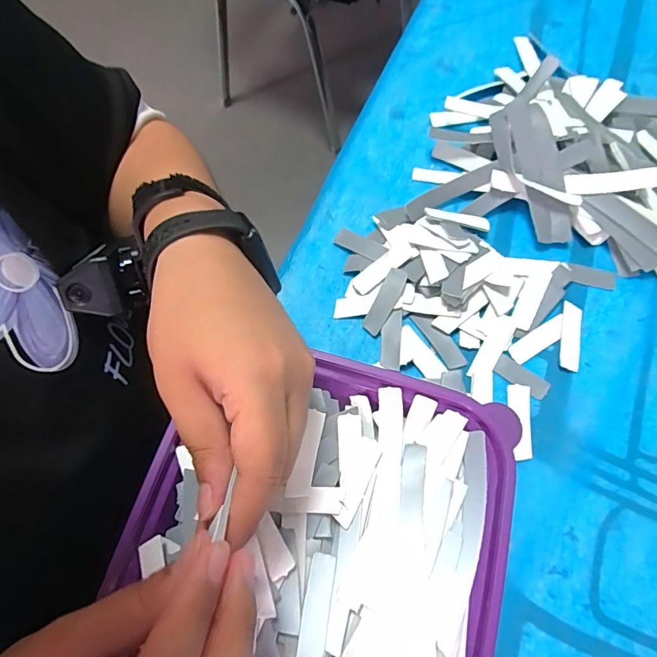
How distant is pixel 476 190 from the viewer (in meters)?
0.34

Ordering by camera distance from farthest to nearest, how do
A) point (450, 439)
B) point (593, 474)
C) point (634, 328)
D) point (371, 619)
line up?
point (634, 328), point (593, 474), point (450, 439), point (371, 619)

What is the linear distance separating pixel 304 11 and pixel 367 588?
116.1cm

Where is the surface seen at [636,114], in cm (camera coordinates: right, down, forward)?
(25.4, -17.7, 36.1)

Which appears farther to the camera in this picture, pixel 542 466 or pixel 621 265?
pixel 621 265

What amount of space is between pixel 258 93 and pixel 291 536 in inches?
62.76

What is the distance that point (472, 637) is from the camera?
204 mm

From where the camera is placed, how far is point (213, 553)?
145 mm

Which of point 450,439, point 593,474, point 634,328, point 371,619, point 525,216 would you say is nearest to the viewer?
point 371,619

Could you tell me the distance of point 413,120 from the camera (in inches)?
14.74

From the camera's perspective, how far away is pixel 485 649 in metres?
0.20

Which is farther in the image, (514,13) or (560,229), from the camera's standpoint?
(514,13)

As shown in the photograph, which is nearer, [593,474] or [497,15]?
[593,474]

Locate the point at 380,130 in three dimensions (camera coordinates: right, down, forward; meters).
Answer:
(0.044, -0.169, 0.373)

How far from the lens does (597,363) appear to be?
0.29m

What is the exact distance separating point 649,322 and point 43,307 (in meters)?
0.38

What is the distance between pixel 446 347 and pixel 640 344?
0.423ft

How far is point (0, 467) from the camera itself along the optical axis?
0.706 ft

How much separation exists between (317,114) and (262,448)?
1410 mm

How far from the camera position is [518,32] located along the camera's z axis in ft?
1.36

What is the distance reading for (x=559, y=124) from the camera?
1.113ft

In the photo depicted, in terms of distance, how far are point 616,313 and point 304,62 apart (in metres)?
1.41

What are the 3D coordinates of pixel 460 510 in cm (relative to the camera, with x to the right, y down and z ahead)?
(7.0, 9.6, 23.0)
